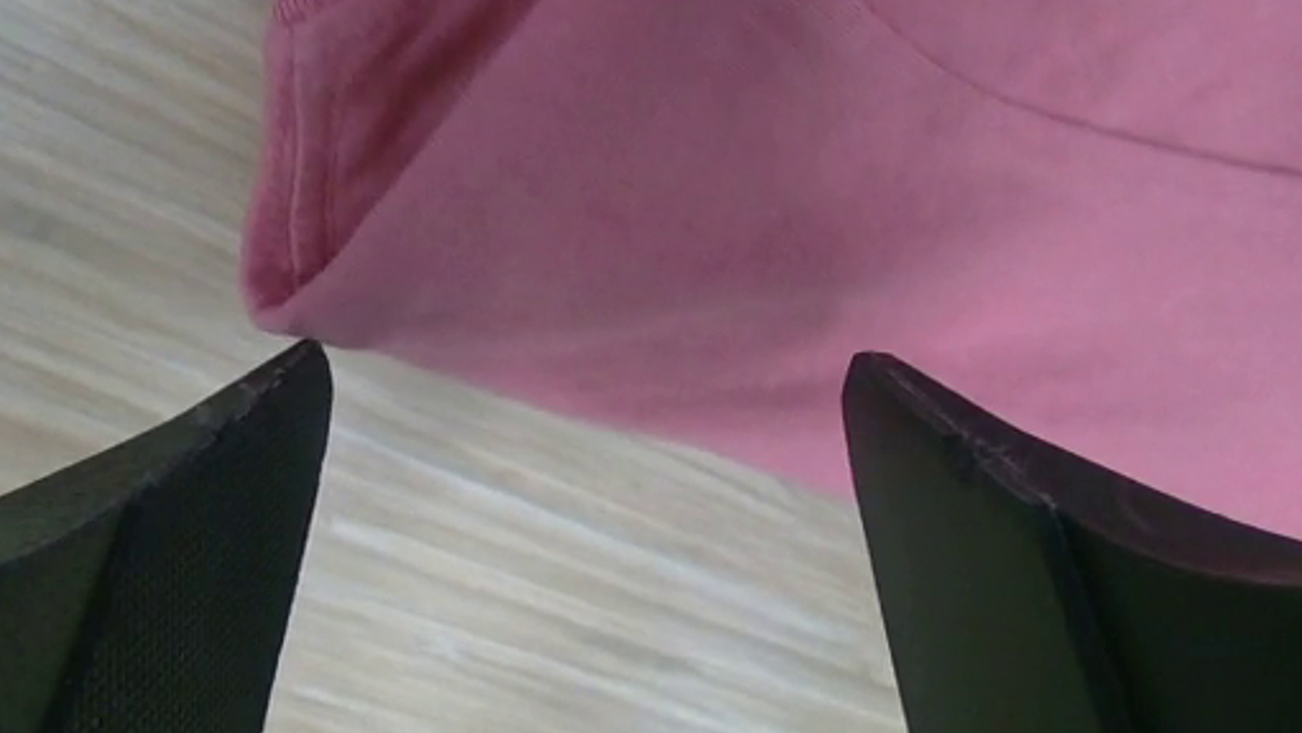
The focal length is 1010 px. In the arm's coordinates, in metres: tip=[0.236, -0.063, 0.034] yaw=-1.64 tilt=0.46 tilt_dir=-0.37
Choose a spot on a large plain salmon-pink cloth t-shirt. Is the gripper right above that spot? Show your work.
Large plain salmon-pink cloth t-shirt: at (772, 6)
Spot straight below the gripper: (579, 314)
Error right in the image: about 0.030 m
Error up in the image: about 0.050 m
Image right, in the arm's axes = (cos(yaw), sin(yaw)) = (cos(-1.64), sin(-1.64)) = (-0.069, -0.998)
Image up, in the arm's axes = (-sin(yaw), cos(yaw)) = (0.998, -0.069)
Move = error right * image right + error up * image up = 0.030 * (-0.069, -0.998) + 0.050 * (0.998, -0.069) = (0.048, -0.033) m
New position = tip + move = (0.236, -0.063) + (0.048, -0.033) = (0.284, -0.096) m
Length of the move = sqrt(0.048^2 + (-0.033)^2) = 0.058 m
Lined up (within 0.02 m)? 0.058 >= 0.02, so no
